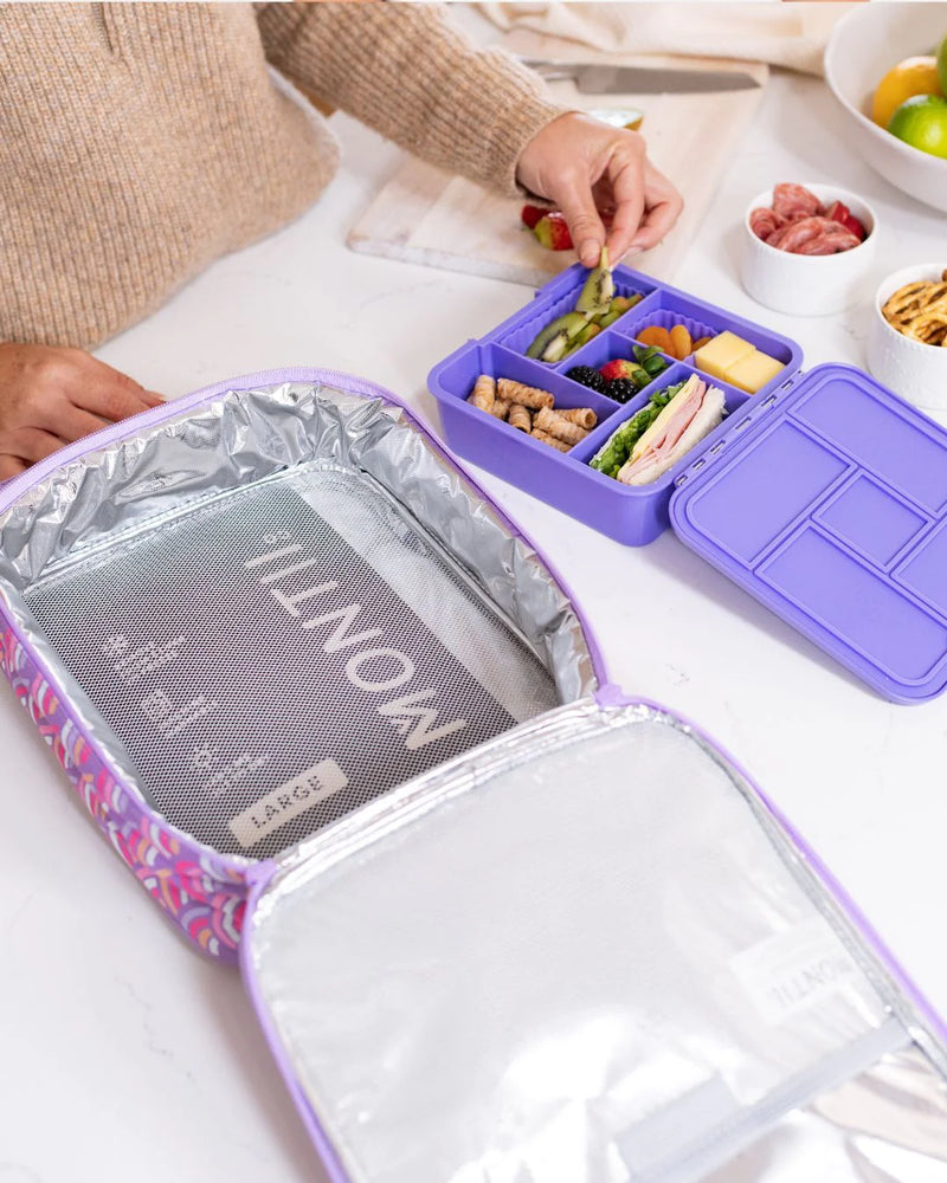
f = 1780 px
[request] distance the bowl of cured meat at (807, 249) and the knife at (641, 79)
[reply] About 29 cm
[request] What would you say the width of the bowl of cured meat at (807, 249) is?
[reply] About 10 cm
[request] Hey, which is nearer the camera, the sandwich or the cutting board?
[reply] The sandwich
